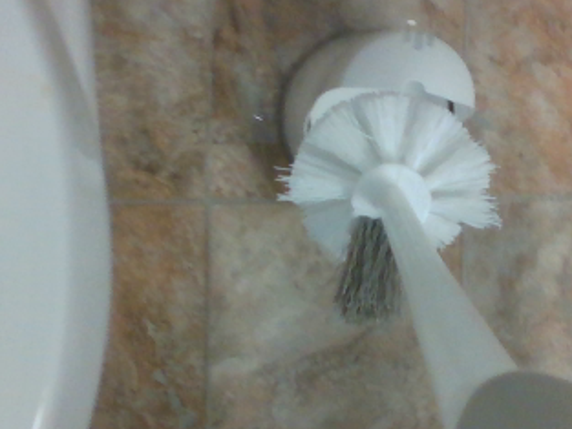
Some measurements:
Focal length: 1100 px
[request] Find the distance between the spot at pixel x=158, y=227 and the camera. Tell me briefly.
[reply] Around 84.6 centimetres.
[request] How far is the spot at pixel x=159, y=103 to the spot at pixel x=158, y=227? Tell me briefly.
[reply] Approximately 9.5 centimetres.
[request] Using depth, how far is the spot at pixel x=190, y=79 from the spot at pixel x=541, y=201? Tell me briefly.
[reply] I get 28.5 centimetres.
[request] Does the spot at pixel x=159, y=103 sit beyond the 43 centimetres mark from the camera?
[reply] Yes.
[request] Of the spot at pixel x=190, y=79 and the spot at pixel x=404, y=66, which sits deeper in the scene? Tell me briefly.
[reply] The spot at pixel x=190, y=79 is farther.
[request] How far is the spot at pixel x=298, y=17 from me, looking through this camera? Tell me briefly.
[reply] Looks like 85.2 centimetres.
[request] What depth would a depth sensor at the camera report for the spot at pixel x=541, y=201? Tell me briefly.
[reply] It's roughly 85.8 centimetres from the lens.
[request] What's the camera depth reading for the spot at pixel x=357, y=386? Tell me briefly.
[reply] Estimated at 85.2 centimetres.
